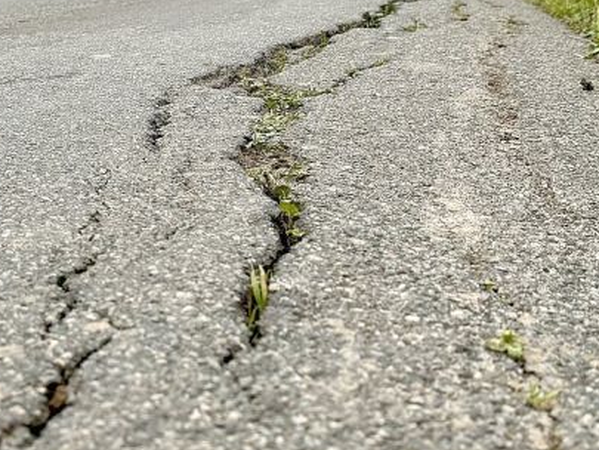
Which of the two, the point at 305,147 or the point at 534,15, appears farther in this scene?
the point at 534,15

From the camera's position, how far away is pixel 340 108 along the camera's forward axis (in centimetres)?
282

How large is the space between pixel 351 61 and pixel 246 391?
8.56 ft

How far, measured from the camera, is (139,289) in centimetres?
148

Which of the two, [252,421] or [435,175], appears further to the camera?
[435,175]

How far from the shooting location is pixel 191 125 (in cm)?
257

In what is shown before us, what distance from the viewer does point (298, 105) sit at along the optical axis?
287 centimetres

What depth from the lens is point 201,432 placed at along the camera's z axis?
110 cm

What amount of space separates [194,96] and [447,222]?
52.7 inches

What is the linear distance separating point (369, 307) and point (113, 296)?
423 mm

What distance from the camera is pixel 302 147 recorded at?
2389 mm

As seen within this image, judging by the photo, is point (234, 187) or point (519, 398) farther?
point (234, 187)

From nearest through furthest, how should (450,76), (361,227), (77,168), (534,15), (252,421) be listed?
1. (252,421)
2. (361,227)
3. (77,168)
4. (450,76)
5. (534,15)

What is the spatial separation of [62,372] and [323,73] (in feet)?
7.70

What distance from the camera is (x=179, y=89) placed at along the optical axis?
305 cm

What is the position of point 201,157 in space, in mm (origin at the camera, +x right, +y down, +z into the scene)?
(-251, -172, 2245)

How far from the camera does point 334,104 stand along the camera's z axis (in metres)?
2.88

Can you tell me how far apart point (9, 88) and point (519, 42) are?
7.67 feet

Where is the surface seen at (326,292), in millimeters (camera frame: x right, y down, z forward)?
(43, 114, 1512)

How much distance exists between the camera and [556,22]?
4942mm

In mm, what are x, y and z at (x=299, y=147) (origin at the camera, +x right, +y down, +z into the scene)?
(-3, -209, 2390)

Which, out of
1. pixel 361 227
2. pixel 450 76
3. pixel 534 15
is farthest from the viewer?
pixel 534 15

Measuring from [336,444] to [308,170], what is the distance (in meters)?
1.15
